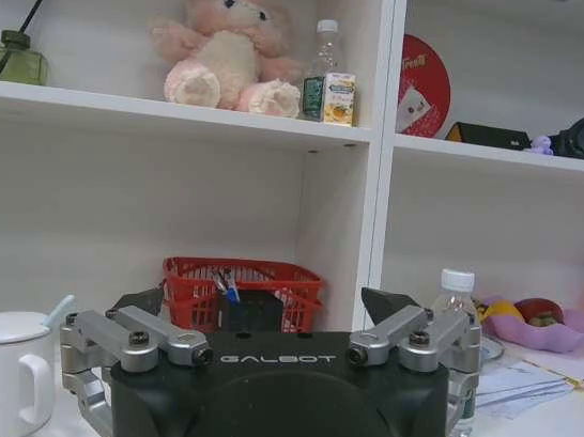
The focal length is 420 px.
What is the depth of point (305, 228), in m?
0.771
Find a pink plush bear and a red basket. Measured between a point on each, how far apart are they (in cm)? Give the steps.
Pink plush bear: at (230, 67), depth ≈ 63.1 cm
Red basket: at (191, 292), depth ≈ 58.6 cm
Offset in the image plane ≈ 33.3 cm
Depth offset = 63.1 − 58.6 = 4.5 cm
Total distance = √(offset in the image plane² + depth offset²) = √(33.3² + 4.5²) = 33.6 cm
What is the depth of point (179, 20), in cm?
73.9
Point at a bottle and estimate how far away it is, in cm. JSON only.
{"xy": [11, 62], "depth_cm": 64.4}
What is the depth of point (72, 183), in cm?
70.8
